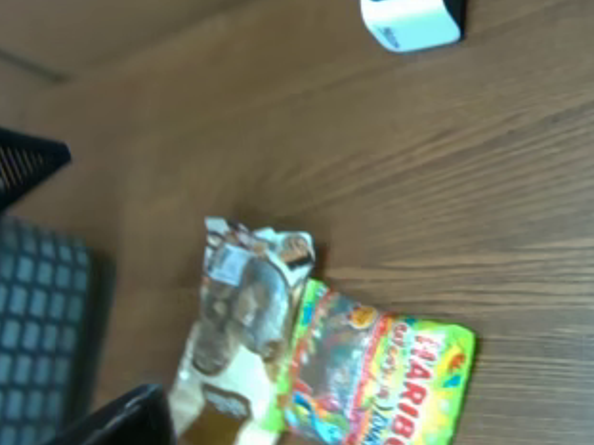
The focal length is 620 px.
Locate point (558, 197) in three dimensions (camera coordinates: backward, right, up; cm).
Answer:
(-47.2, 21.1, 1.9)

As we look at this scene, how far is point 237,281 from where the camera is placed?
2.130 feet

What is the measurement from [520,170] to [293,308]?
25.2cm

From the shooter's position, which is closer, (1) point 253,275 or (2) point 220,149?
(1) point 253,275

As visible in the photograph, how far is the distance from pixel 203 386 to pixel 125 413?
1.975 ft

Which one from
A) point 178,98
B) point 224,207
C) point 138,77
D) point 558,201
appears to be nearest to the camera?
point 558,201

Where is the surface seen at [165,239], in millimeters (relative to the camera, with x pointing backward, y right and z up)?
(-812, -157, -20)

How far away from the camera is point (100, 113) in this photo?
1.01 meters

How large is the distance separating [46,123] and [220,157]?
474 mm

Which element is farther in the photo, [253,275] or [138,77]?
[138,77]

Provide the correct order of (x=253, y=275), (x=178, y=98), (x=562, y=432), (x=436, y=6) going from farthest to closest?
(x=178, y=98)
(x=253, y=275)
(x=436, y=6)
(x=562, y=432)

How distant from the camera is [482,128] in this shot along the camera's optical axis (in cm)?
53.8

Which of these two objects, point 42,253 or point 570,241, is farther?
point 42,253

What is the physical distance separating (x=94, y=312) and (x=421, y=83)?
0.51 meters

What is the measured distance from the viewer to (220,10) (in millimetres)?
873

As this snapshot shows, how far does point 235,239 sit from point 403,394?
0.839 feet

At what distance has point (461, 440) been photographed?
0.48 m

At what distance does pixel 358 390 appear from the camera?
529mm

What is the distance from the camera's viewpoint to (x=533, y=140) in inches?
19.68

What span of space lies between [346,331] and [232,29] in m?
0.47

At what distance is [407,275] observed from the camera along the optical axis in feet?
1.82

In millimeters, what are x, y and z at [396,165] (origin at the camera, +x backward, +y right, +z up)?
(-595, 97, 56)

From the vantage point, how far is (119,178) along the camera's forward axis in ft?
3.03
